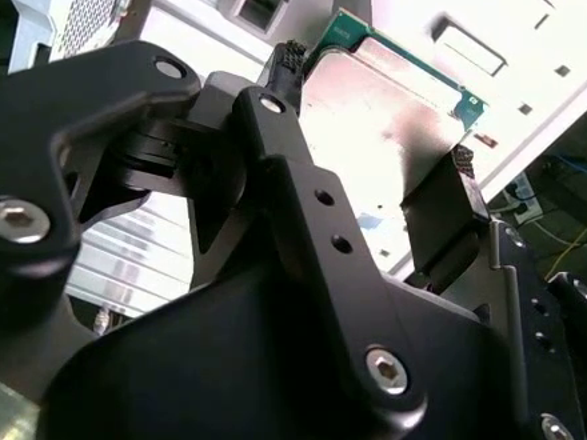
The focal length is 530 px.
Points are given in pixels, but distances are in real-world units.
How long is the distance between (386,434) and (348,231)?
0.035m

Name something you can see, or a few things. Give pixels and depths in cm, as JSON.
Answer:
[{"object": "cpu", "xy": [384, 92], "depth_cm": 14.9}]

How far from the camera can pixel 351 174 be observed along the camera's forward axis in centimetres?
16.2

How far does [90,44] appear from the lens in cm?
33.8

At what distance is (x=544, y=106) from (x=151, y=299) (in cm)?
46.7

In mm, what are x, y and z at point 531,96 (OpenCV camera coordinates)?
(195, -101, 423)

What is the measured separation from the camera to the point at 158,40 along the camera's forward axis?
411 millimetres

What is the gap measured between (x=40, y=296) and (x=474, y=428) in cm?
6.4

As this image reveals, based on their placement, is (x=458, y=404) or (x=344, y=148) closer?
(x=458, y=404)

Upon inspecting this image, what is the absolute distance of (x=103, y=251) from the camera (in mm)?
576

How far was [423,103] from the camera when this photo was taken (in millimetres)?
152

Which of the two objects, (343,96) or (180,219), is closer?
(343,96)

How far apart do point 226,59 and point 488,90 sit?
0.210 m

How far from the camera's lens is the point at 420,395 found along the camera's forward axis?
0.223 ft

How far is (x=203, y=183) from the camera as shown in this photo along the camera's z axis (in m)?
0.117

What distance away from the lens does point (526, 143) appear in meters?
0.452

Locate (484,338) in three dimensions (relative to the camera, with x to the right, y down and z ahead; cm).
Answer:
(3.6, 2.2, 9.6)

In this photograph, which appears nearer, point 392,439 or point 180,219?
point 392,439
